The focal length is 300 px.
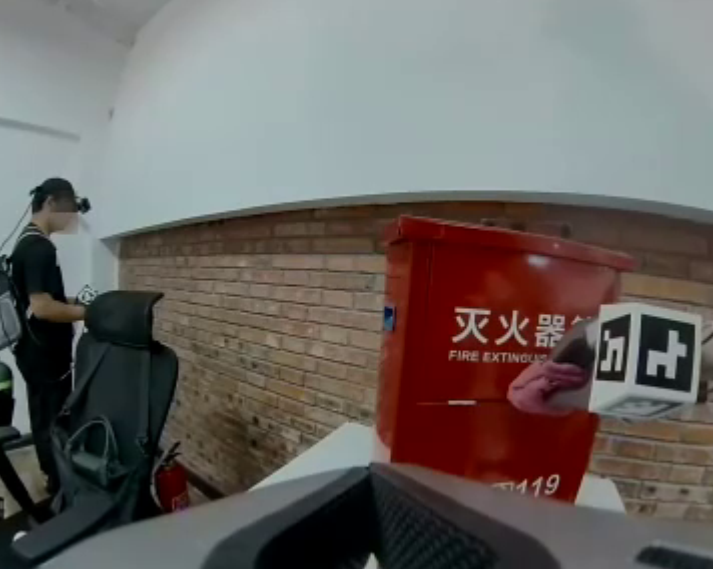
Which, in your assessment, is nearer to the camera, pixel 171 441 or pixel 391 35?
pixel 391 35

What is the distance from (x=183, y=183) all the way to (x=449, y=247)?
1322mm

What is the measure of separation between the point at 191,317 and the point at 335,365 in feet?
2.881

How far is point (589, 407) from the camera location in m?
0.204

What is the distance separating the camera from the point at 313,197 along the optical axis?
0.881 metres

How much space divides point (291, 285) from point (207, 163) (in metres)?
0.636

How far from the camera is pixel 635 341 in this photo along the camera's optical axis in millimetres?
163

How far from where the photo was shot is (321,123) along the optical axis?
0.875 metres

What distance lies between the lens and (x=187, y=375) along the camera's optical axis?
143.0 cm

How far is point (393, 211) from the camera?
2.959 feet

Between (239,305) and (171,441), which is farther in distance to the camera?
(171,441)

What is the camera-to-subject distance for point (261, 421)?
1156 mm

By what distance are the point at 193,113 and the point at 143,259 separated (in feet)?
3.231

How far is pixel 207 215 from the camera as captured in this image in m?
1.143

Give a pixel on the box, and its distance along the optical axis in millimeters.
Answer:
(499, 345), 351 millimeters

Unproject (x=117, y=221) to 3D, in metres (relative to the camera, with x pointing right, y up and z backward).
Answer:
(-1.514, 0.429, -1.639)

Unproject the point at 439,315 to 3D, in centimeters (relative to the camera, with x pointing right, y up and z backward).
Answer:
(9.8, -3.6, -34.8)

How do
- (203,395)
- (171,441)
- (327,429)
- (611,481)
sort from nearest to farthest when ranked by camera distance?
(611,481) < (327,429) < (203,395) < (171,441)
